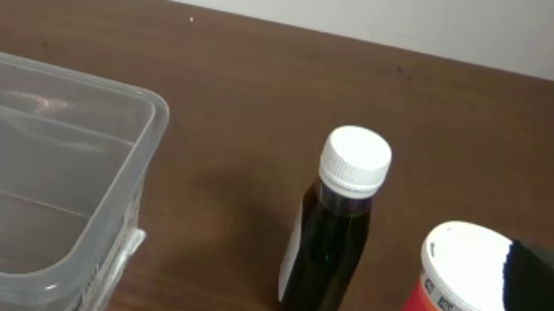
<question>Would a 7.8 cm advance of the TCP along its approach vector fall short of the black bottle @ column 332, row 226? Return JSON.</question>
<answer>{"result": true}</answer>
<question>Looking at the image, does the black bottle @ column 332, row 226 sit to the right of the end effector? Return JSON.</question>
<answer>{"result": true}</answer>
